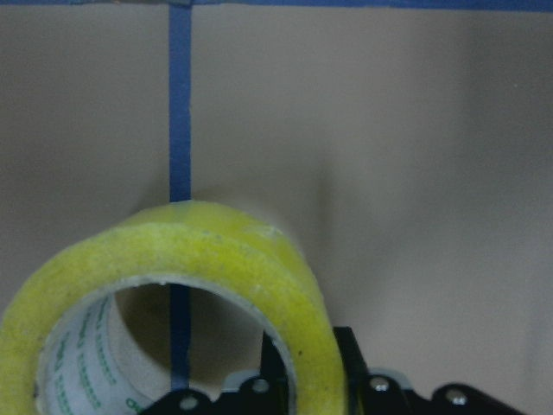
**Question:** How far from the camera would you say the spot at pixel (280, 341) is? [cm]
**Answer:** 12.3 centimetres.

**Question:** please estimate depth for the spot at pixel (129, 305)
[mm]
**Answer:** 193 millimetres.

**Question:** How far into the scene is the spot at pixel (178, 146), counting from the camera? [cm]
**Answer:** 18.4 centimetres.

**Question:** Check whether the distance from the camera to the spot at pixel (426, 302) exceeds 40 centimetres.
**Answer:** No.

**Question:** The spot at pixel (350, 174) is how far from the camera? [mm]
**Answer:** 185 millimetres.

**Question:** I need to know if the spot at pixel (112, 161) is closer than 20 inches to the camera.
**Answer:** Yes.

